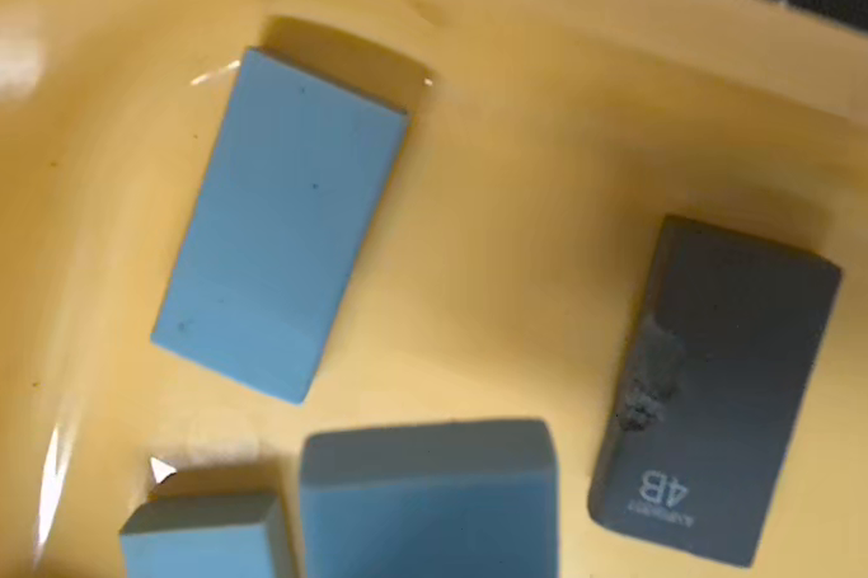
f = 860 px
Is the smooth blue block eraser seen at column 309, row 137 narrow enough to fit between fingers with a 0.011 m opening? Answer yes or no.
No.
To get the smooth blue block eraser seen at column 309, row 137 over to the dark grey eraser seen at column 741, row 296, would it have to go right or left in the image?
Right.
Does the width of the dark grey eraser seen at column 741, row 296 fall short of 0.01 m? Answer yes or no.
No.
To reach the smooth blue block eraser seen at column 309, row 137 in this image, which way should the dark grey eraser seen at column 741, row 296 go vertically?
Up.
